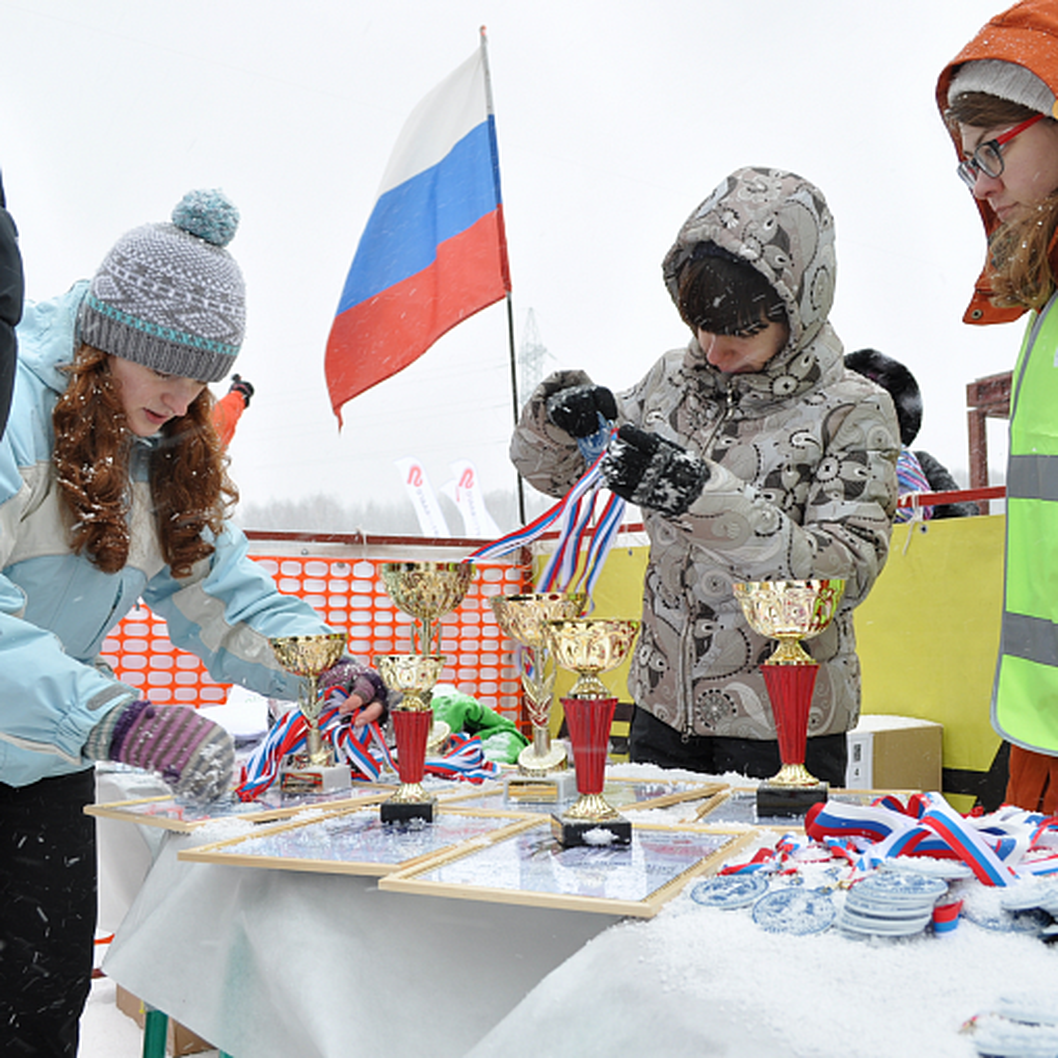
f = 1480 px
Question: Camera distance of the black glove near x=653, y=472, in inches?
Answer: 77.5

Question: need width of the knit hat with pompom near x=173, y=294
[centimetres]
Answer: 23.6

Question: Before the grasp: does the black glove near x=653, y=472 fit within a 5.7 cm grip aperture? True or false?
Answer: False.

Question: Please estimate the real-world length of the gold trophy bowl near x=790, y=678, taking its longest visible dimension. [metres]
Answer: 0.295

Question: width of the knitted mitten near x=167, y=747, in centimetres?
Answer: 9.2

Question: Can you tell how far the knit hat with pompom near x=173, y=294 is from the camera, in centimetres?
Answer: 223.2

